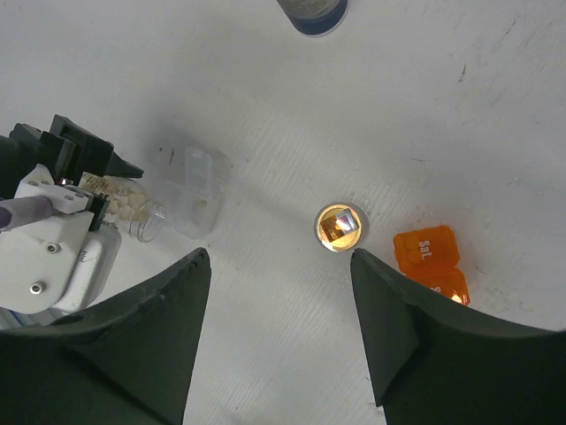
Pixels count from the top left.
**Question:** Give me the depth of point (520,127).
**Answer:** 23.5 centimetres or so.

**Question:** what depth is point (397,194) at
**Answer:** The depth is 26.5 centimetres.

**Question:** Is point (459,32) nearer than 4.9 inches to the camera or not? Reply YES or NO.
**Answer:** NO.

